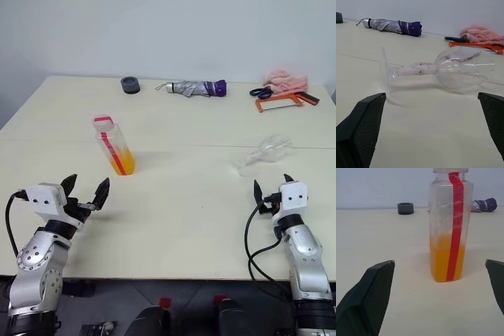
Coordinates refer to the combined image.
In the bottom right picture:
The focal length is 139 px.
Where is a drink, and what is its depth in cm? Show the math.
Position in the image: (440, 259)
Edges: (429, 223), (468, 226)
Size in pixels = √((468 − 429)² + (226 − 223)²) = 39 px
Physical size ≈ 5.0 cm
Distance from the camera = focal length × physical size / size in pixels = 139 × 5.0 / 39 = 17.8 cm
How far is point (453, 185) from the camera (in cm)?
14.8
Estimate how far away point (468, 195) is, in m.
0.156
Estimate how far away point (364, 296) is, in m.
0.060
